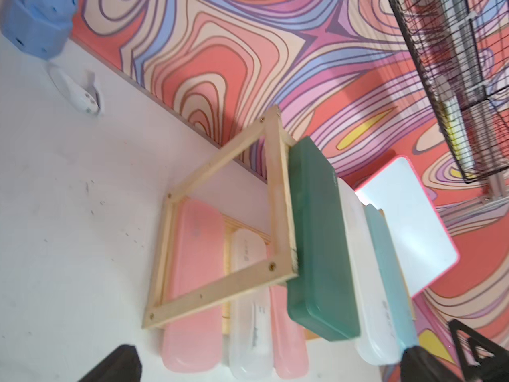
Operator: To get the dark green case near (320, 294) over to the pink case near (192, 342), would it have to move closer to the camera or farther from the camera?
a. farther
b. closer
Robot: a.
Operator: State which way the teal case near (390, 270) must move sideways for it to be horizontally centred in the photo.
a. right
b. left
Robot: b.
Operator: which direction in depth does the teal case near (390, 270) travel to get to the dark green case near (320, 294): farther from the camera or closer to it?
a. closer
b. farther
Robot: a.
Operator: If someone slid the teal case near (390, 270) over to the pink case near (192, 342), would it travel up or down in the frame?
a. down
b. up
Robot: a.
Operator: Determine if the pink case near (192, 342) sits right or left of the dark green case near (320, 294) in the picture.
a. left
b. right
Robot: a.
